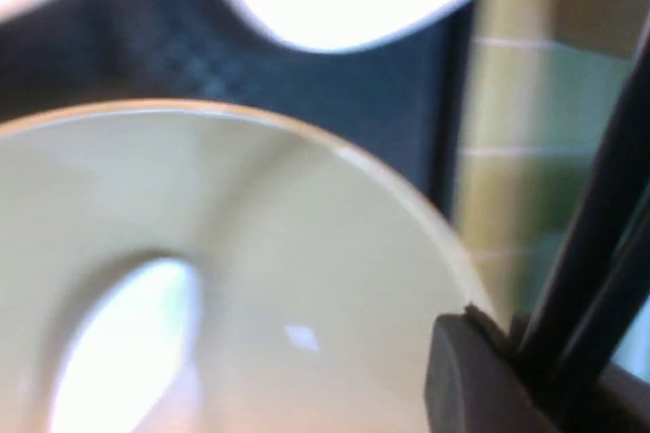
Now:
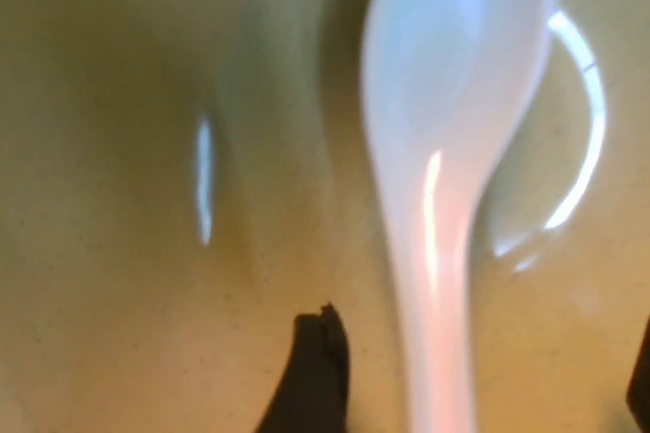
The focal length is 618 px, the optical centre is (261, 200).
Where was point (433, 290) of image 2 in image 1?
out of view
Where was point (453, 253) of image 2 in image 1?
out of view
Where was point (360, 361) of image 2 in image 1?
out of view
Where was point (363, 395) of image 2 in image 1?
out of view
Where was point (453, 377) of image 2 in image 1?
out of view
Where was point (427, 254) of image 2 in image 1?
out of view
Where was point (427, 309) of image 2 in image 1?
out of view
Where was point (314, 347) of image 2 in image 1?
on the gripper
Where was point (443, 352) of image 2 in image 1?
out of view
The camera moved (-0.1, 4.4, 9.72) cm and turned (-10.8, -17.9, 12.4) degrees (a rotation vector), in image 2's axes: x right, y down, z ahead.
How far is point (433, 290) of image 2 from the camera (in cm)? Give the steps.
Same point in image 1: out of view, so can't triangulate
Estimated depth ≈ 16.2 cm
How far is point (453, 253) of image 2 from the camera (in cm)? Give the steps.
Same point in image 1: out of view, so can't triangulate
Estimated depth ≈ 15.9 cm
